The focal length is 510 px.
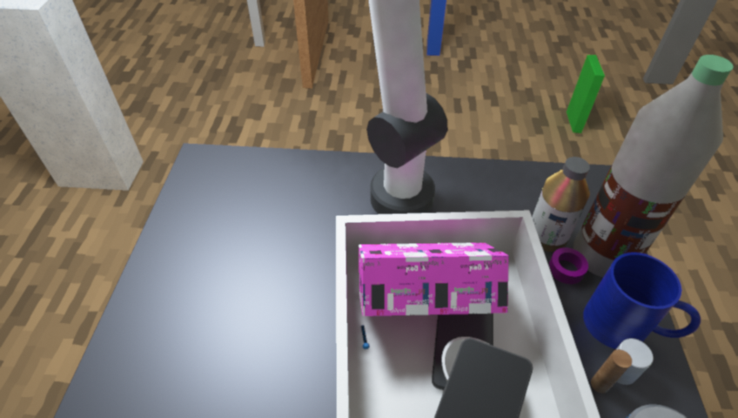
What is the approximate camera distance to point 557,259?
69.9cm

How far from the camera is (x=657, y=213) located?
23.62 inches

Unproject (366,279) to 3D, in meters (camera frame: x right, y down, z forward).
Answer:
(-0.002, 0.078, 0.566)

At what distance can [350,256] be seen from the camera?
0.721 meters

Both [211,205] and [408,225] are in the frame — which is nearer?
[408,225]

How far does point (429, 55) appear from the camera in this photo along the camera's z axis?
7.779ft

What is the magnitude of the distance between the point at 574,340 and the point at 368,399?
0.271 m

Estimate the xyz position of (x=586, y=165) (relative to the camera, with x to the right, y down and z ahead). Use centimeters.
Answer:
(27.5, -5.6, 64.4)

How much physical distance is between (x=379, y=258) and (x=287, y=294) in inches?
7.01

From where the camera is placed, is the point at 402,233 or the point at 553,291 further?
the point at 402,233

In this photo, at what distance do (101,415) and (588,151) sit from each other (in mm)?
1830

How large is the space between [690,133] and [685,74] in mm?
2140

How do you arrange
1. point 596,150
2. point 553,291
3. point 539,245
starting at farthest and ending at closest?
point 596,150 → point 539,245 → point 553,291

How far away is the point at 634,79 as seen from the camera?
225.5 cm

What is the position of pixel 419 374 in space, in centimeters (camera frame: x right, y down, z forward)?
(6.1, 19.7, 60.6)

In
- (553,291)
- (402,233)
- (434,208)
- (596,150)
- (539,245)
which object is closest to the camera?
(553,291)

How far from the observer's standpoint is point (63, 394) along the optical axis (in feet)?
4.271

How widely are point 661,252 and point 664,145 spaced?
1262 millimetres

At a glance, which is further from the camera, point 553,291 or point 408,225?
point 408,225

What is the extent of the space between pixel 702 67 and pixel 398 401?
472 millimetres

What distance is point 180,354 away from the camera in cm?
62.3

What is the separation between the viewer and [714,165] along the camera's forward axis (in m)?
1.887

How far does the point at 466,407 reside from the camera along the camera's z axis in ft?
1.690
